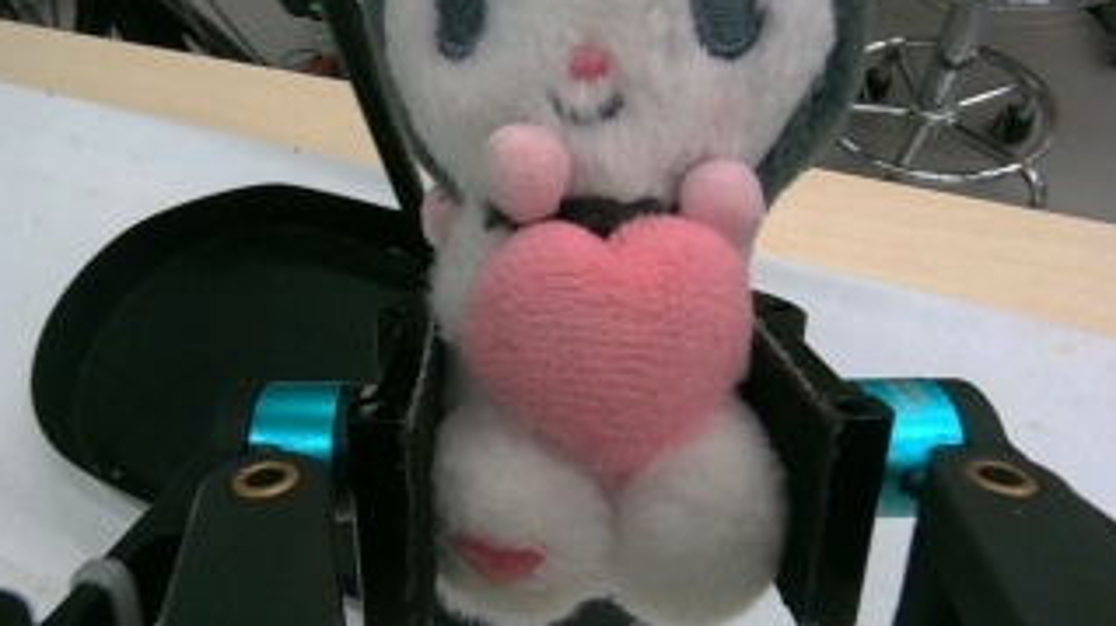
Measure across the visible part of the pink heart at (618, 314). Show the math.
Real span ≈ 2.6 cm
Edge pixels: (536, 426), (687, 220)
Apparent span = √((687 - 536)² + (426 - 220)²) = 255 px
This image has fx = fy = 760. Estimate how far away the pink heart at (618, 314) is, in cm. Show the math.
Depth = focal length · real span / apparent span = 760 · 2.6 / 255 = 7.7 cm
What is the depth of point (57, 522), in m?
0.297
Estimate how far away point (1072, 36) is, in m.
1.329
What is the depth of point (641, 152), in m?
0.076
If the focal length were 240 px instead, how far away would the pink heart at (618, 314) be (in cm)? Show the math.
Depth = focal length · real span / apparent span = 240 · 2.6 / 255 = 2.4 cm
